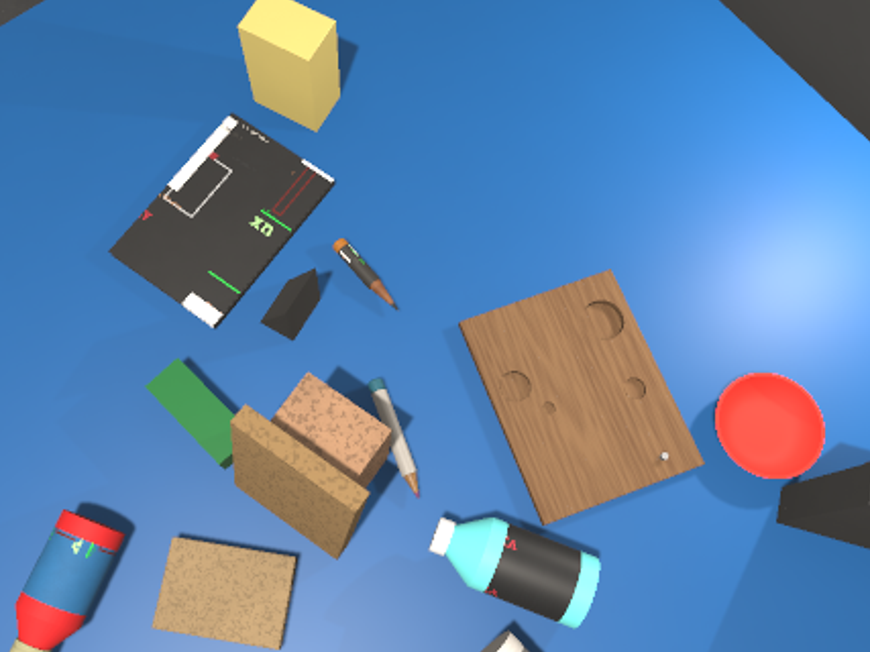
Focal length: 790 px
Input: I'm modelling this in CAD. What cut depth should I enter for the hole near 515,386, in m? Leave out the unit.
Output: 0.006
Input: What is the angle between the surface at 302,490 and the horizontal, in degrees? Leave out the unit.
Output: 77
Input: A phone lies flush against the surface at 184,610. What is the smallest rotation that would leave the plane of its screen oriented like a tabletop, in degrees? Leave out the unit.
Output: 0
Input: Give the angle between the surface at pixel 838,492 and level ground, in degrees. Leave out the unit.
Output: 90
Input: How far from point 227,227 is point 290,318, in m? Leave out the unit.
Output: 0.137
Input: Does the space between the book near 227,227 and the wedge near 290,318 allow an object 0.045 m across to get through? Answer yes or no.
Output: no
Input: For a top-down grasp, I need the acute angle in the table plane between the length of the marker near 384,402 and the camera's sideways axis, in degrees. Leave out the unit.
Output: 69
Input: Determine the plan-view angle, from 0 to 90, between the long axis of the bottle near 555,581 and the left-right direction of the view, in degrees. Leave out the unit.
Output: 20
